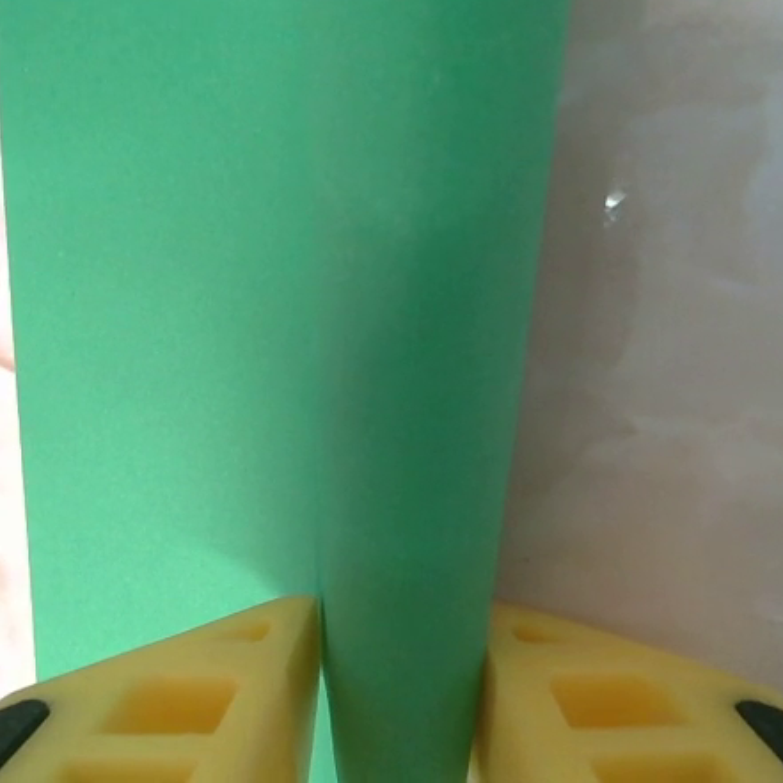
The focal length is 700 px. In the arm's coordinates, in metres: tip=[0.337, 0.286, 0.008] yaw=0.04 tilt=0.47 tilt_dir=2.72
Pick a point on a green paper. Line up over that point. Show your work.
Green paper: at (274, 139)
Where the gripper would land: (396, 628)
Error right in the picture ≈ -0.015 m
Error up in the picture ≈ 0.063 m
Picture right, in the arm's axes = (cos(yaw), sin(yaw)) = (cos(0.04), sin(0.04)) = (0.999, 0.040)
Picture up, in the arm's axes = (-sin(yaw), cos(yaw)) = (-0.040, 0.999)
Move = error right · picture right + error up · picture up = -0.015 · (0.999, 0.040) + 0.063 · (-0.040, 0.999) = (-0.018, 0.062) m
Goal = tip + move = (0.337, 0.286) + (-0.018, 0.062) = (0.319, 0.348) m
Length of the move = √((-0.018)² + 0.062²) = 0.065 m
Lined up already (within 0.02 m)? 0.065 ≥ 0.02, so no
